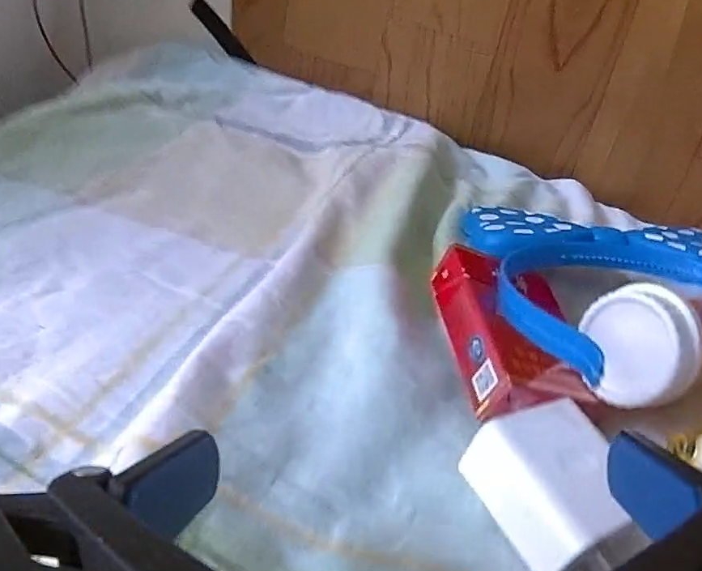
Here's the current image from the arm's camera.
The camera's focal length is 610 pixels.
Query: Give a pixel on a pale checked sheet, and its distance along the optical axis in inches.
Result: (102, 260), 10.8 inches
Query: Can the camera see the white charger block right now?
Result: yes
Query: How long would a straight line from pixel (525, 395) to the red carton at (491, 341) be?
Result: 1.0 inches
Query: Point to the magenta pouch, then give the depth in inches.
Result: I can't answer that: there isn't a magenta pouch in the photo.
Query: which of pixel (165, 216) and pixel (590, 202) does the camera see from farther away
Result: pixel (590, 202)
